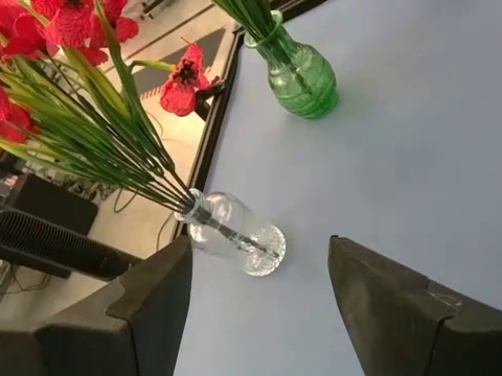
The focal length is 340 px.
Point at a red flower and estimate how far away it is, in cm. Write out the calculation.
Position in the image: (187, 79)
Endpoints: (170, 110), (202, 60)
Apparent size = √((202 − 170)² + (110 − 60)²) = 59 px
Real size ≈ 2.4 cm
Depth = focal length × real size ÷ apparent size = 340 × 2.4 ÷ 59 = 13.8 cm
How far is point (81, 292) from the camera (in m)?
2.277
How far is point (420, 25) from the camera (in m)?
0.398
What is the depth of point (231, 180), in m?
0.489
